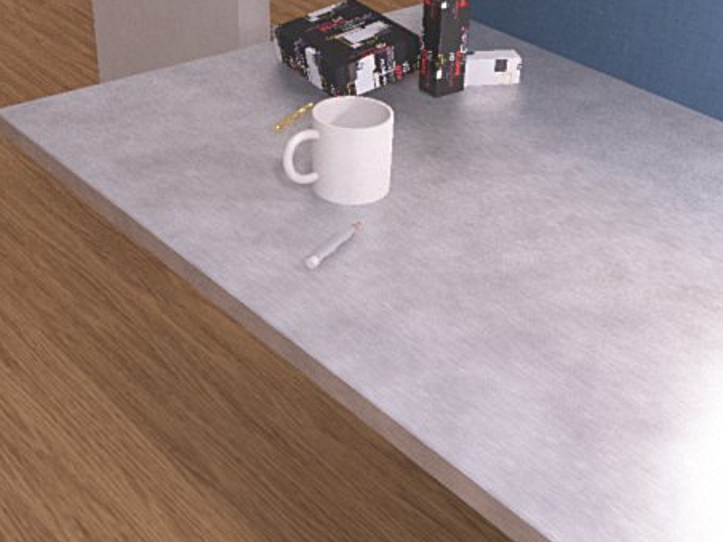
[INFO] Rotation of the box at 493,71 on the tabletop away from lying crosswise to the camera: 12°
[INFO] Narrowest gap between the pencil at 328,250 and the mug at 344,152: 48 mm
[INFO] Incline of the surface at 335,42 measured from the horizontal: 10°
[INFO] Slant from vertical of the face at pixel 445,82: 0°
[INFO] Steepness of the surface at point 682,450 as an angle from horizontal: 0°
